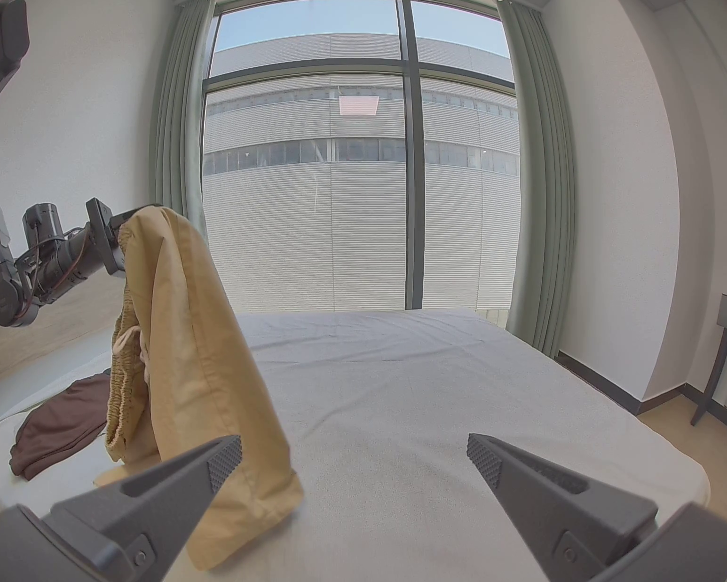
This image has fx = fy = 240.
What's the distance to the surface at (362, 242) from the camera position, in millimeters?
~1564 millimeters.
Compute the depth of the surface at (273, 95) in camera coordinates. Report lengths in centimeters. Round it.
~134 centimeters.
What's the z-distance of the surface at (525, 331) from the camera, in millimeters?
~1428 millimeters.
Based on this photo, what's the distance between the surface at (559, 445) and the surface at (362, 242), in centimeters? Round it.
~142 centimeters.
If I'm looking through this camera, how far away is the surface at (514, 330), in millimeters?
~1436 millimeters.
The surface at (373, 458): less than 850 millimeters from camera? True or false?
True.
